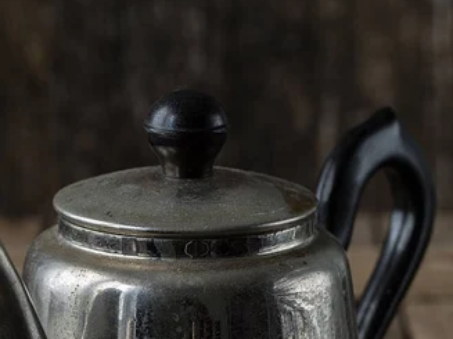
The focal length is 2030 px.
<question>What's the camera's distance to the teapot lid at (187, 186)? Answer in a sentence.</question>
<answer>It's roughly 27.6 in from the lens.</answer>
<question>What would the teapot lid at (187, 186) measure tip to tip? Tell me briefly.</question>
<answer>Around 3.4 in, longest side.</answer>
